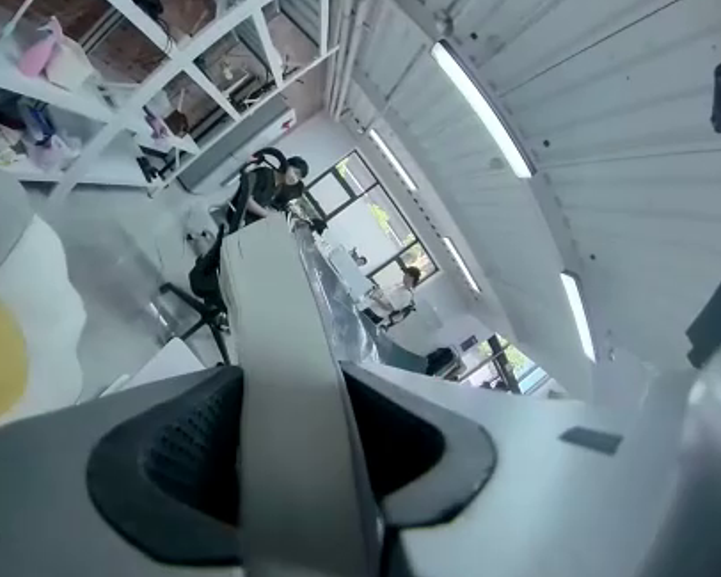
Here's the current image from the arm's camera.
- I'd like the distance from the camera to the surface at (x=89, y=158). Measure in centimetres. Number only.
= 79
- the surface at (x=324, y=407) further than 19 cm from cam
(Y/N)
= N
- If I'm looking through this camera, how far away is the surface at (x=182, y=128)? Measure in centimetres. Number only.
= 136
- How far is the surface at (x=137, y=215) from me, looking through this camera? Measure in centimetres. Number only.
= 148
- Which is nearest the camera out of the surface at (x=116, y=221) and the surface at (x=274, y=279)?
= surface at (x=274, y=279)
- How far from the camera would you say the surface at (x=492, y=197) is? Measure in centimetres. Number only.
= 355
